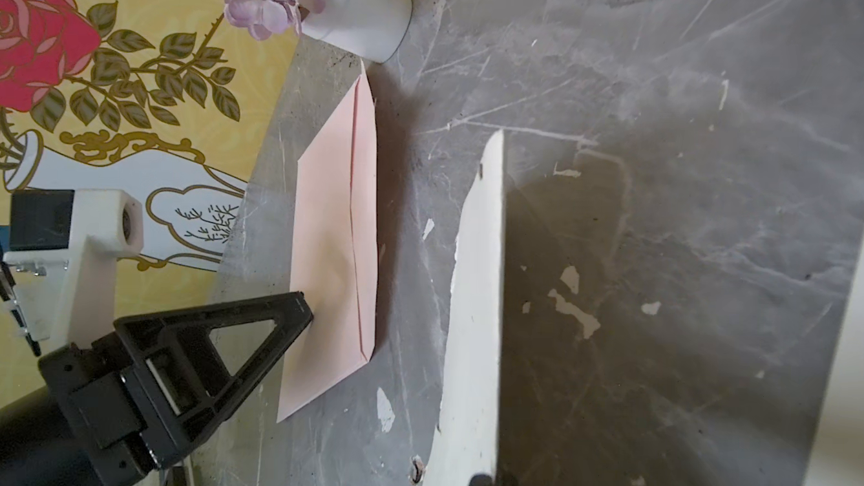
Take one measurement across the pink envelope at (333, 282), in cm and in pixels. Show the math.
True size ≈ 21.0 cm
Edges: (325, 390), (349, 91)
Size in pixels = sqrt((349 - 325)^2 + (390 - 91)^2) = 300 px
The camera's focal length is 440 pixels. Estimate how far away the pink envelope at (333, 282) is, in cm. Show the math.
Distance from the camera = focal length * true size / size in pixels = 440 * 21.0 / 300 = 30.8 cm
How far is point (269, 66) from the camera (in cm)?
57.3
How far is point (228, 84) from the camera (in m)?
0.55
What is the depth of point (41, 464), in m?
0.18
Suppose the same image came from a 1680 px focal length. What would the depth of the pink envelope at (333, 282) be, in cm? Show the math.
Distance from the camera = focal length * true size / size in pixels = 1680 * 21.0 / 300 = 117.6 cm
